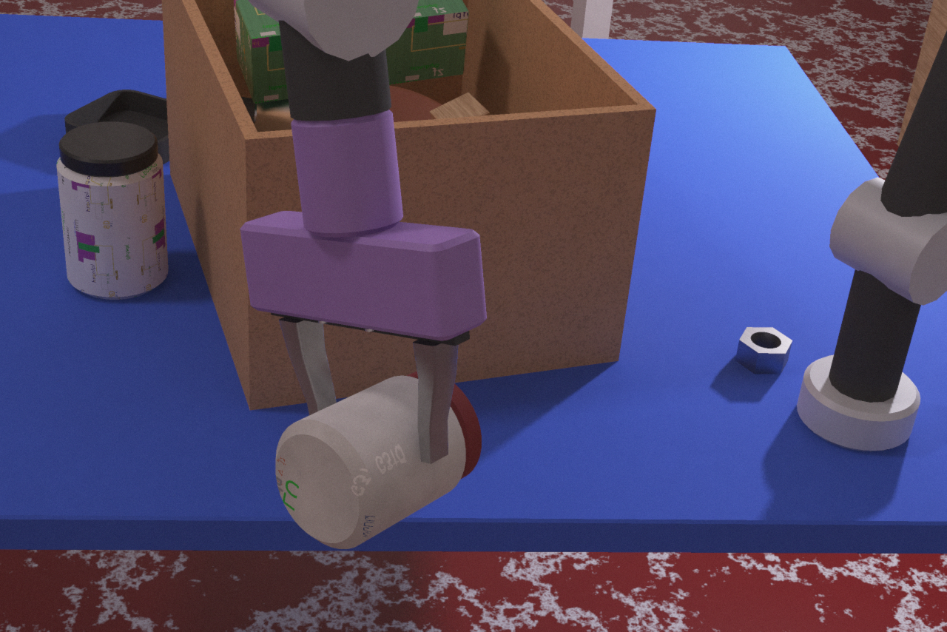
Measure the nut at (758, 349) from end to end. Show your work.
Actual size ≈ 4.0 cm
Opposite edges: (738, 345), (788, 355)
Apparent size = sqrt((788 - 738)^2 + (355 - 345)^2) = 51 px
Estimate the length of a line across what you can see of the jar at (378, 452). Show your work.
Actual size ≈ 11.6 cm
Opposite edges: (286, 507), (468, 400)
Apparent size = sqrt((468 - 286)^2 + (507 - 400)^2) = 211 px
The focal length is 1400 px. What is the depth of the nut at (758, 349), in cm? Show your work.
Distance from the camera = focal length * actual size / apparent size = 1400 * 4.0 / 51 = 109.8 cm
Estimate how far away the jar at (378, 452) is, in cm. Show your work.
Distance from the camera = focal length * actual size / apparent size = 1400 * 11.6 / 211 = 77.0 cm
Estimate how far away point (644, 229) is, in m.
1.326
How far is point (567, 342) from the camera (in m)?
1.101
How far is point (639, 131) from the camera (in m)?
1.018
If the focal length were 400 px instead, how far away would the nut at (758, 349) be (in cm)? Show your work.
Distance from the camera = focal length * actual size / apparent size = 400 * 4.0 / 51 = 31.4 cm
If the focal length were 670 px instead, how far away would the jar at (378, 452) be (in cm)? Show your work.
Distance from the camera = focal length * actual size / apparent size = 670 * 11.6 / 211 = 36.8 cm
